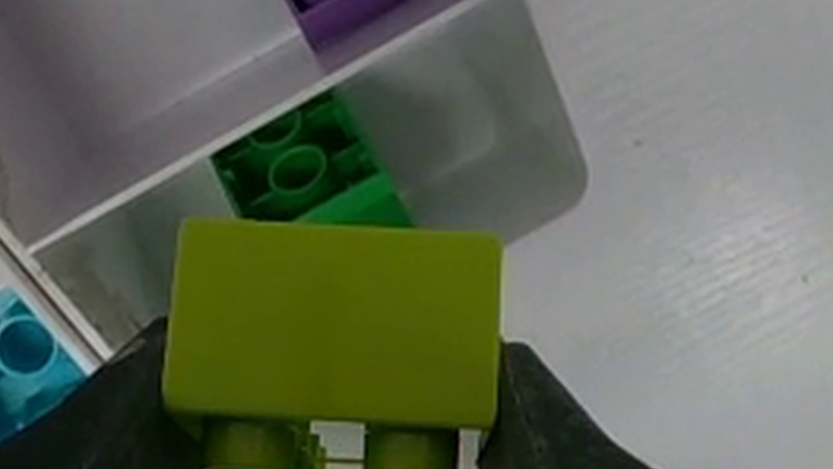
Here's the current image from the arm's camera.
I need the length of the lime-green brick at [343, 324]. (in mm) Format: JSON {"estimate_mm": 31}
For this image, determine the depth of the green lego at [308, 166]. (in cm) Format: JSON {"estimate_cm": 26.7}
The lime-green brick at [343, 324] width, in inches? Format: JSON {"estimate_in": 0.7}
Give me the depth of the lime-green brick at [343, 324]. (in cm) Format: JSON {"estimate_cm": 11.9}
